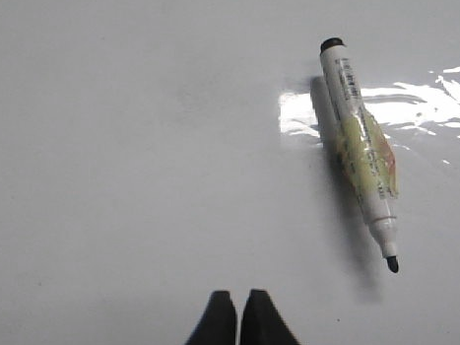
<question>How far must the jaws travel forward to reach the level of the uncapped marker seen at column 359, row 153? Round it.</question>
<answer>14 centimeters.</answer>
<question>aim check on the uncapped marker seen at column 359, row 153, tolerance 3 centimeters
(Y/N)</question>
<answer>N.</answer>
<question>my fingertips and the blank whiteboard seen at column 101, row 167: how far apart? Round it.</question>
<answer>18 centimeters.</answer>
